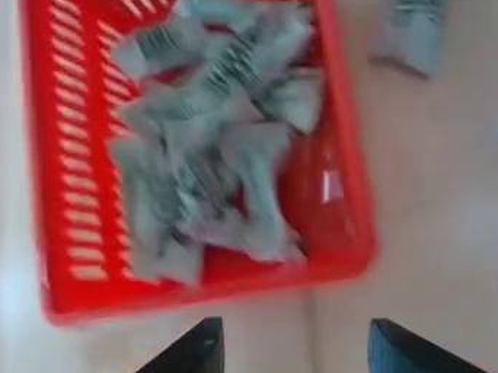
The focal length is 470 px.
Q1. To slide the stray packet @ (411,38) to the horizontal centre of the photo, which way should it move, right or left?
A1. Left.

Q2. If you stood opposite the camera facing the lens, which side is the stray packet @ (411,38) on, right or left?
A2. Left.

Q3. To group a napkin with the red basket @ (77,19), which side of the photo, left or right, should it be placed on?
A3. Left.

